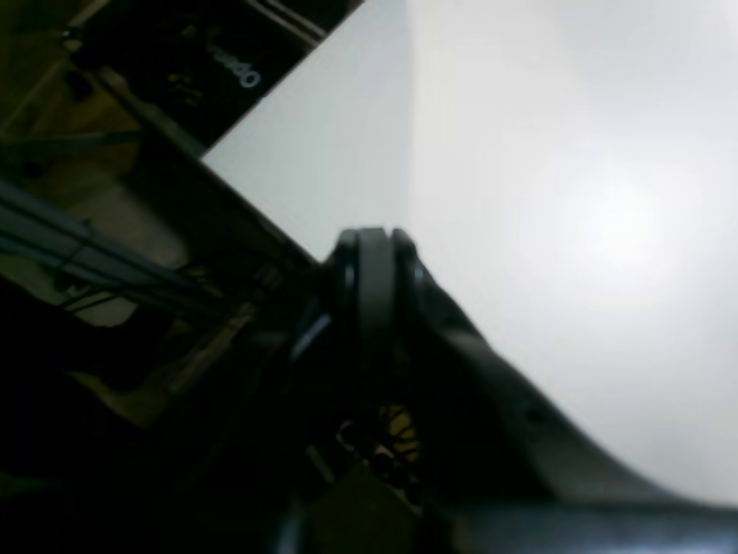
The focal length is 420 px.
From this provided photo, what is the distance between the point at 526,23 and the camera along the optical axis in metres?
0.29

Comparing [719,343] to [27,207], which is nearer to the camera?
[719,343]

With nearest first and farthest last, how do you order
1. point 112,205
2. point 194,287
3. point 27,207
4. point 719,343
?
point 719,343 < point 27,207 < point 194,287 < point 112,205

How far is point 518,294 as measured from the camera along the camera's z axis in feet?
0.75

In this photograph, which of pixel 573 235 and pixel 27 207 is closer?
pixel 573 235

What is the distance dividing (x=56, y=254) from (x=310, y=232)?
0.44 metres

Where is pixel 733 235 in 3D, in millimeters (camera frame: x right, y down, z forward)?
(195, -22, 223)

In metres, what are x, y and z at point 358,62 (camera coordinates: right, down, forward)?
(-0.008, -0.151, 0.296)

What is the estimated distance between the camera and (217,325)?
1.00 m

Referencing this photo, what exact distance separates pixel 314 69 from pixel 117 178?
1245 millimetres

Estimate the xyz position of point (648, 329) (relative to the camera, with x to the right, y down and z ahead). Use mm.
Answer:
(143, 27, 215)

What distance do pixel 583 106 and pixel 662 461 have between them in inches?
8.00

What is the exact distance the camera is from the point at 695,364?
0.677 ft

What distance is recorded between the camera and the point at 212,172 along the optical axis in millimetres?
284

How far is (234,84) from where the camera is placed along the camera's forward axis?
0.93 metres

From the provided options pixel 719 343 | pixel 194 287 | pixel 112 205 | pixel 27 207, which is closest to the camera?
pixel 719 343

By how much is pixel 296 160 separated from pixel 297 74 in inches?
2.89

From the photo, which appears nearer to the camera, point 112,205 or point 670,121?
point 670,121

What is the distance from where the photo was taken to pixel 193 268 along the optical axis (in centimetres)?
111.1

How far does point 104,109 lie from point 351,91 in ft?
4.76

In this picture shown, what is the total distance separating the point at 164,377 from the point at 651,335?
102.8 centimetres

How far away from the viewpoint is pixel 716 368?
0.671ft

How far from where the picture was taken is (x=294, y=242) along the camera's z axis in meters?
0.26
